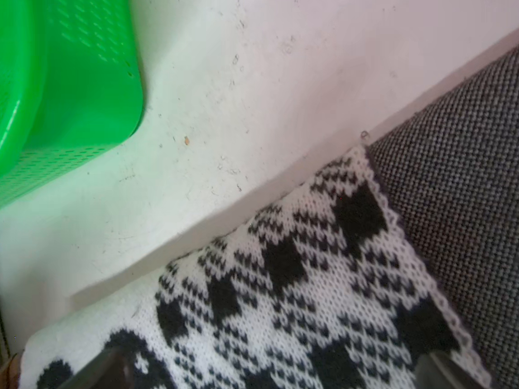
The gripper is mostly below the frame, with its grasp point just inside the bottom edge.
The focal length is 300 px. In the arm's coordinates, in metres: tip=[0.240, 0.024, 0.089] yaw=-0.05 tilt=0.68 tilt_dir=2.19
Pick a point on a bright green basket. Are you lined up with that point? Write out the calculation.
Bright green basket: pixel (1, 86)
Going straight down, the gripper lands at: (324, 328)
Error right in the picture ≈ -0.396 m
Error up in the picture ≈ 0.176 m
Picture right, in the arm's axes = (cos(yaw), sin(yaw)) = (cos(-0.05), sin(-0.05)) = (0.999, -0.050)
Picture up, in the arm's axes = (-sin(yaw), cos(yaw)) = (0.050, 0.999)
Move = error right × picture right + error up × picture up = -0.396 × (0.999, -0.050) + 0.176 × (0.050, 0.999) = (-0.387, 0.196) m
Goal = tip + move = (0.240, 0.024) + (-0.387, 0.196) = (-0.147, 0.220) m
Length of the move = √((-0.387)² + 0.196²) = 0.434 m
Lined up (within 0.02 m)? 0.434 ≥ 0.02, so no
